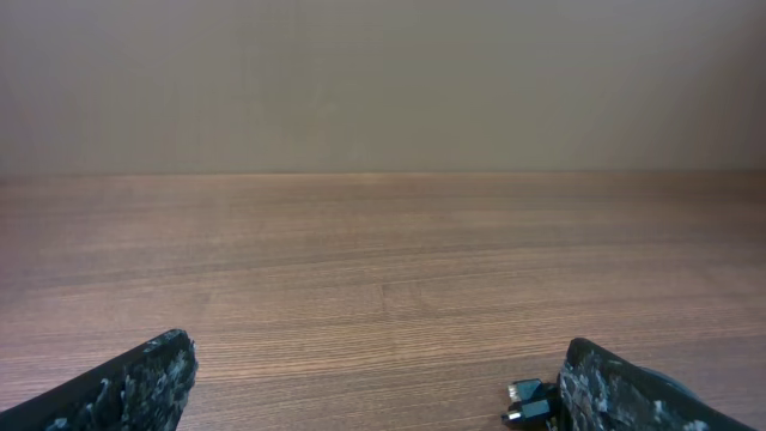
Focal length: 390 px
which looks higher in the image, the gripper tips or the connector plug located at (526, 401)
In the image, the gripper tips appear higher than the connector plug located at (526, 401).
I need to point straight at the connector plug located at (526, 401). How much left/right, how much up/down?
99 millimetres to the right and 159 millimetres down, roughly.
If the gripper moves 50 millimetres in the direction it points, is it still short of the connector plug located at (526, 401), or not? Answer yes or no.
Yes.
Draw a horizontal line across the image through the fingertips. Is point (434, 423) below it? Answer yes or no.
Yes.
